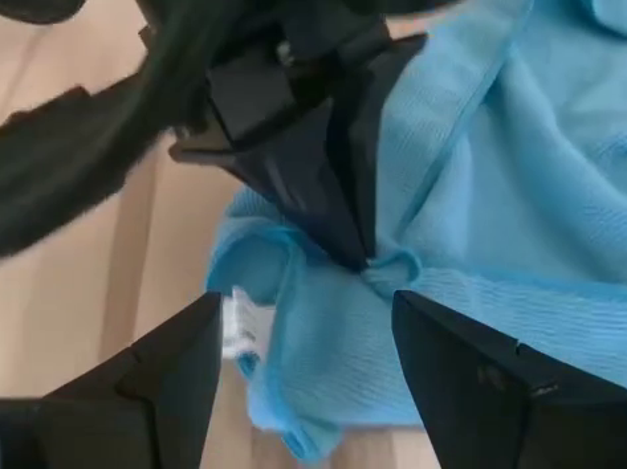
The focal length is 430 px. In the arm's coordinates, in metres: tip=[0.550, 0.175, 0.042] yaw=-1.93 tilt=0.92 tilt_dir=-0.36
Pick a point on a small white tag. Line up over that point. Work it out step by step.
Small white tag: at (248, 318)
Spot straight below the gripper: (296, 353)
Gap right in the image ≈ -0.016 m
Gap up in the image ≈ 0.010 m
Image right, in the arm's axes = (cos(yaw), sin(yaw)) = (cos(-1.93), sin(-1.93)) = (-0.352, -0.936)
Image up, in the arm's axes = (-sin(yaw), cos(yaw)) = (0.936, -0.352)
Move = gap right × image right + gap up × image up = -0.016 × (-0.352, -0.936) + 0.010 × (0.936, -0.352) = (0.015, 0.011) m
Target = tip + move = (0.550, 0.175) + (0.015, 0.011) = (0.565, 0.186) m
Length of the move = √(0.015² + 0.011²) = 0.019 m
Lined up before the move (within 0.02 m)? 0.019 < 0.02, so yes
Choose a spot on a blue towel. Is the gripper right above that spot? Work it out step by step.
Blue towel: at (534, 163)
Spot straight below the gripper: (296, 353)
Gap right in the image ≈ 0.106 m
Gap up in the image ≈ 0.080 m
Image right, in the arm's axes = (cos(yaw), sin(yaw)) = (cos(-1.93), sin(-1.93)) = (-0.352, -0.936)
Image up, in the arm's axes = (-sin(yaw), cos(yaw)) = (0.936, -0.352)
Move = gap right × image right + gap up × image up = 0.106 × (-0.352, -0.936) + 0.080 × (0.936, -0.352) = (0.038, -0.127) m
Target = tip + move = (0.550, 0.175) + (0.038, -0.127) = (0.588, 0.048) m
Length of the move = √(0.038² + (-0.127)²) = 0.133 m
Lined up (within 0.02 m)? 0.133 ≥ 0.02, so no
